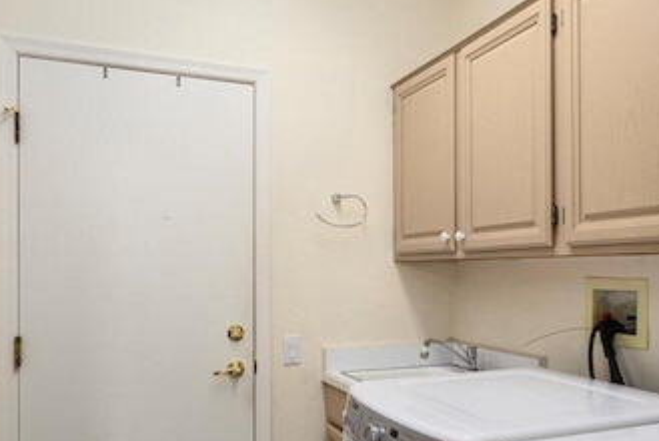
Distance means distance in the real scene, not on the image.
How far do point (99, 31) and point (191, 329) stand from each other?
1139 mm

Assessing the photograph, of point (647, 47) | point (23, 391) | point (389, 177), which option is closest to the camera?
point (647, 47)

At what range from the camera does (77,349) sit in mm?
2170

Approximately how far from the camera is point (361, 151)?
8.51 feet

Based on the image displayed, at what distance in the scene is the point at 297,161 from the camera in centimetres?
250

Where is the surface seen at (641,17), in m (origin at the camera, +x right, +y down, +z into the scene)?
(0.72, -0.47, 1.35)

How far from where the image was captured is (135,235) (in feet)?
7.42

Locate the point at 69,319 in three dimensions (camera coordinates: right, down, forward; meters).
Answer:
(-0.91, 0.36, 2.17)

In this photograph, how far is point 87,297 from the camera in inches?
86.4

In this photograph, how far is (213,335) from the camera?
2.32 metres

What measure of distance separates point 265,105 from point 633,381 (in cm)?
169

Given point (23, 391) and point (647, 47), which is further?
point (23, 391)

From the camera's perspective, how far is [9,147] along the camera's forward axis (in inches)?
84.7

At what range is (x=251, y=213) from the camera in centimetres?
240

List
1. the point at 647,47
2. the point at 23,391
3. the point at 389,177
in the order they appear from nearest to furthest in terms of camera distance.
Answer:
the point at 647,47
the point at 23,391
the point at 389,177

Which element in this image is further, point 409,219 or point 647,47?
point 409,219

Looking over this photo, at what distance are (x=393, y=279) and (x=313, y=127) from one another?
736mm

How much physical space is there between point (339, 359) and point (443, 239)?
0.70 metres

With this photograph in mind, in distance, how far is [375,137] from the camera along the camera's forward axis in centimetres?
262

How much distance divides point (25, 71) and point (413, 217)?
1489 millimetres

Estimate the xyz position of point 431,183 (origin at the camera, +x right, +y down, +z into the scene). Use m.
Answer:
(0.40, -0.14, 2.29)

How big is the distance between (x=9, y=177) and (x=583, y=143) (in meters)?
1.85
